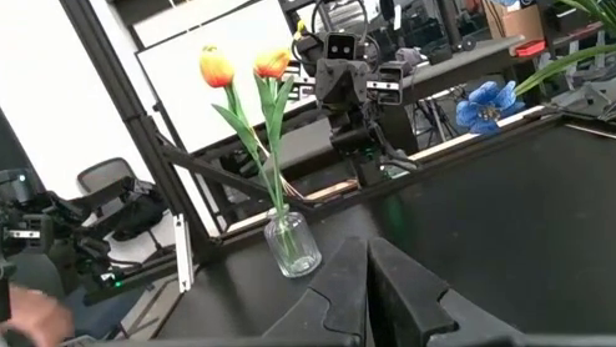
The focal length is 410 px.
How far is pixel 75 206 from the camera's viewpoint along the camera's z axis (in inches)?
32.56

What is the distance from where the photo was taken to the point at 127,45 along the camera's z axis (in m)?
3.410

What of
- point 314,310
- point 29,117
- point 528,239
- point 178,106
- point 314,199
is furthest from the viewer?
point 178,106

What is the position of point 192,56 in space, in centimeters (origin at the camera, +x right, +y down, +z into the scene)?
(-88.2, -89.6, 320.6)

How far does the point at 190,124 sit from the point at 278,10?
1.126m

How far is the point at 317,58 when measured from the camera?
25.48 inches

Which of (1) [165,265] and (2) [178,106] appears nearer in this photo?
(1) [165,265]

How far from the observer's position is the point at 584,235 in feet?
1.281

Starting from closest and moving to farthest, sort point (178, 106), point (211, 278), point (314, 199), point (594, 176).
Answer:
1. point (594, 176)
2. point (211, 278)
3. point (314, 199)
4. point (178, 106)

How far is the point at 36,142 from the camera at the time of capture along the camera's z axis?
273.6cm

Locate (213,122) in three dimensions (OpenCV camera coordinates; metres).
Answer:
(-0.748, -0.403, 3.322)

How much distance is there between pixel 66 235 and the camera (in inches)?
31.29

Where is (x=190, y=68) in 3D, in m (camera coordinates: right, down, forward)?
(-0.905, -0.814, 3.221)

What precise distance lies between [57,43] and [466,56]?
10.546ft

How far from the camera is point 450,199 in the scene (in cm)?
60.9

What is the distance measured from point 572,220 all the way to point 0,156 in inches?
106.13

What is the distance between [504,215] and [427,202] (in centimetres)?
15.3

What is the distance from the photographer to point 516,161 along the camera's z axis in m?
0.641

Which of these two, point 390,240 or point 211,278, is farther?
point 211,278

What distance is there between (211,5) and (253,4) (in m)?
0.481

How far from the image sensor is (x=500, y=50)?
1000mm

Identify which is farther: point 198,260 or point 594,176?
point 198,260

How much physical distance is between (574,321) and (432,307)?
0.312m
